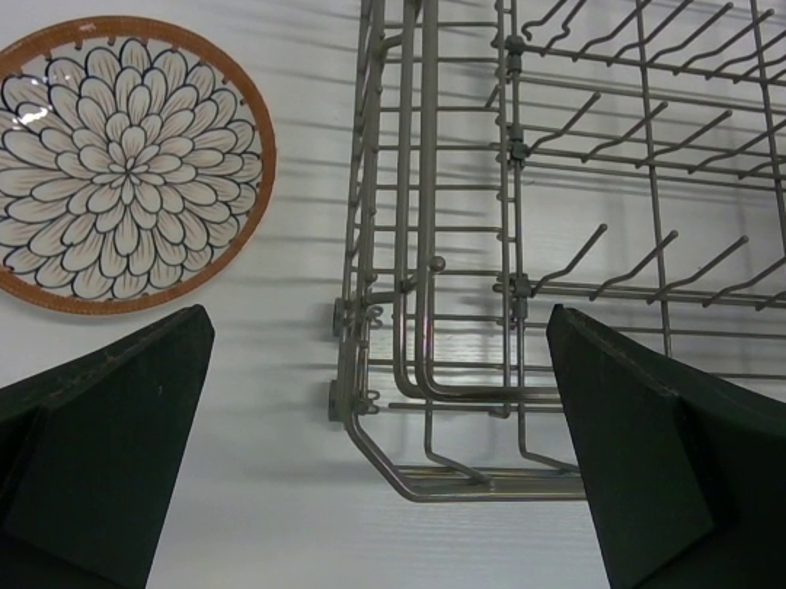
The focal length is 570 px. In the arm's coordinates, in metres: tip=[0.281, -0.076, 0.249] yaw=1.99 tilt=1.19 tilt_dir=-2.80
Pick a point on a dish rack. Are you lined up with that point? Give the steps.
Dish rack: at (609, 101)
Going straight down, the gripper lands at: (322, 387)
Offset right in the picture ≈ 0.222 m
Offset up in the picture ≈ 0.226 m
Picture right, in the arm's axes = (cos(yaw), sin(yaw)) = (cos(1.99), sin(1.99)) = (-0.407, 0.913)
Picture up, in the arm's axes = (-sin(yaw), cos(yaw)) = (-0.913, -0.407)
Move = offset right × picture right + offset up × picture up = 0.222 × (-0.407, 0.913) + 0.226 × (-0.913, -0.407) = (-0.297, 0.111) m
New position = tip + move = (0.281, -0.076) + (-0.297, 0.111) = (-0.016, 0.035) m
Distance to move = √((-0.297)² + 0.111²) = 0.317 m
Lined up (within 0.02 m)? 0.317 ≥ 0.02, so no
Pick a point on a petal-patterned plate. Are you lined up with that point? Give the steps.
Petal-patterned plate: at (104, 153)
Going straight down, the gripper lands at: (322, 387)
Offset right in the picture ≈ -0.155 m
Offset up in the picture ≈ 0.154 m
Picture right, in the arm's axes = (cos(yaw), sin(yaw)) = (cos(1.99), sin(1.99)) = (-0.407, 0.913)
Picture up, in the arm's axes = (-sin(yaw), cos(yaw)) = (-0.913, -0.407)
Move = offset right × picture right + offset up × picture up = -0.155 × (-0.407, 0.913) + 0.154 × (-0.913, -0.407) = (-0.078, -0.204) m
New position = tip + move = (0.281, -0.076) + (-0.078, -0.204) = (0.203, -0.280) m
Distance to move = √((-0.078)² + (-0.204)²) = 0.218 m
Lined up (within 0.02 m)? 0.218 ≥ 0.02, so no
